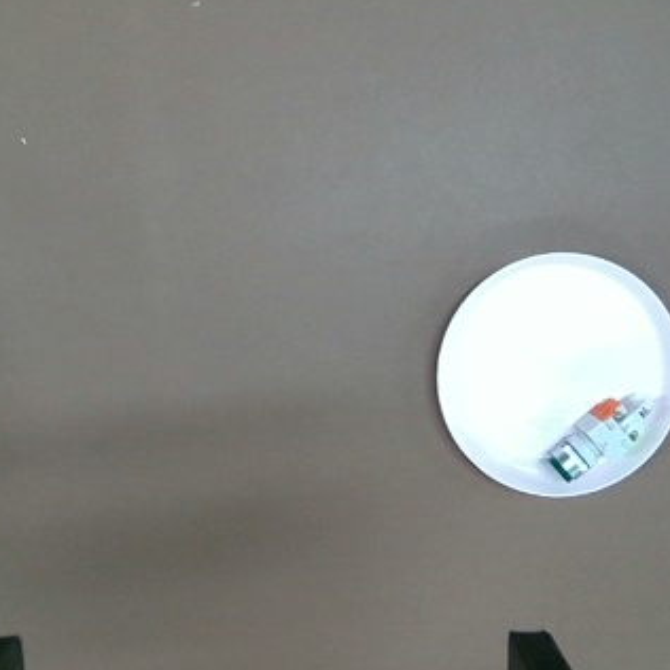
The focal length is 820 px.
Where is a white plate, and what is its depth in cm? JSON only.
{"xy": [526, 338], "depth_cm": 62.5}
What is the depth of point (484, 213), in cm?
62.3
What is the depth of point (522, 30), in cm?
61.1
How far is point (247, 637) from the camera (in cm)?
65.9
